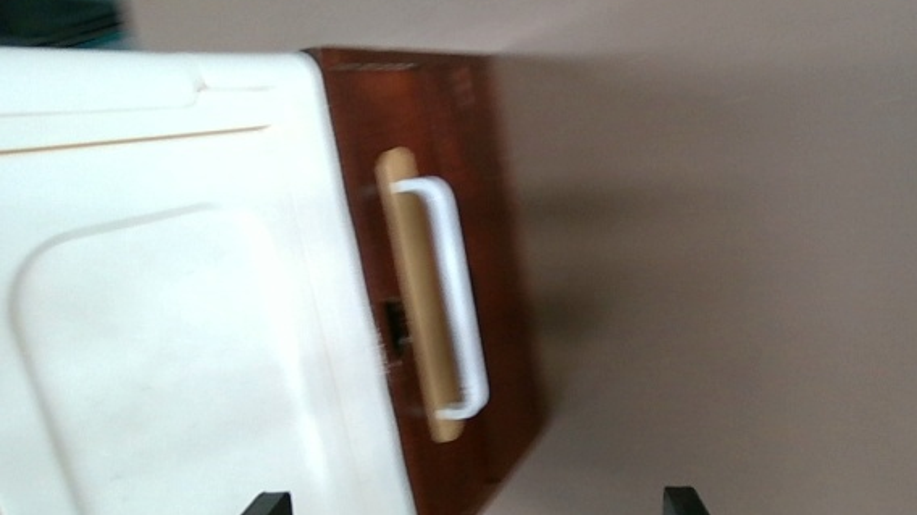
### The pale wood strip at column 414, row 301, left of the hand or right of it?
Left

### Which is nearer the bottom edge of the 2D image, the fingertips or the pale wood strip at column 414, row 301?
The fingertips

